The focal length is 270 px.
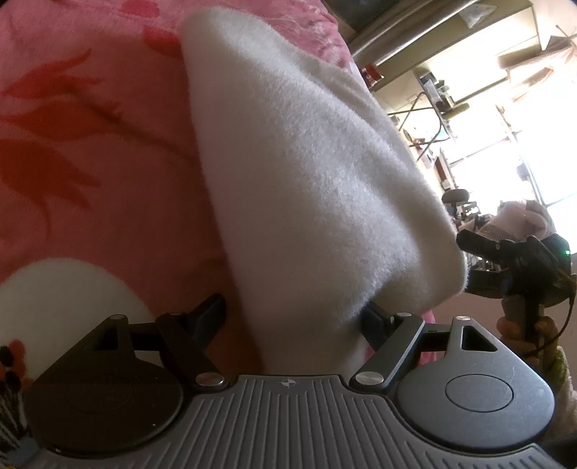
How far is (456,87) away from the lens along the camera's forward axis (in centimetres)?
165.4

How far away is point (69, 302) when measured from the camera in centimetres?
8.9

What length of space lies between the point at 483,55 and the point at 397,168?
219.8 cm

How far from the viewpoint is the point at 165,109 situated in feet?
0.507

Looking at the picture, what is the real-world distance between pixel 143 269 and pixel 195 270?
3.0cm

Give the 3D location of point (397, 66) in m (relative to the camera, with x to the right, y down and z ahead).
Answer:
(0.751, -1.180, 1.489)

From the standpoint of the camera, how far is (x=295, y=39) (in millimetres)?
317

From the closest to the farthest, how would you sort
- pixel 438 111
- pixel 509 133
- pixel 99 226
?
pixel 99 226 < pixel 438 111 < pixel 509 133

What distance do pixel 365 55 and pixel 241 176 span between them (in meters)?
1.776

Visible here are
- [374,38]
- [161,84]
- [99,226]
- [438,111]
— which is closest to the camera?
[99,226]

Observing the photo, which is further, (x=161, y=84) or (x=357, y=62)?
(x=357, y=62)

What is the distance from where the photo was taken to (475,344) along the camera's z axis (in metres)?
0.073

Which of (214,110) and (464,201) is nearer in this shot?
(214,110)

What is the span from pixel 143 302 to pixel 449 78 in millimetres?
2341

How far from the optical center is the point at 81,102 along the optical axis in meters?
0.113

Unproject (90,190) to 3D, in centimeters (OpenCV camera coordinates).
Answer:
(-10.3, -2.4, 11.0)

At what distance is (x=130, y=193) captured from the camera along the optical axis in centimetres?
12.6

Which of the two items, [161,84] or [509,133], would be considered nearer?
[161,84]

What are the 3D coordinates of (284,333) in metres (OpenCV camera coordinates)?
(-0.002, 0.043, 0.113)

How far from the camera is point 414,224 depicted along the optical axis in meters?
0.176

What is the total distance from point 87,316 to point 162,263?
4.9cm

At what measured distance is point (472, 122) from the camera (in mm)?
2024

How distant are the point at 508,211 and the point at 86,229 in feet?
5.380
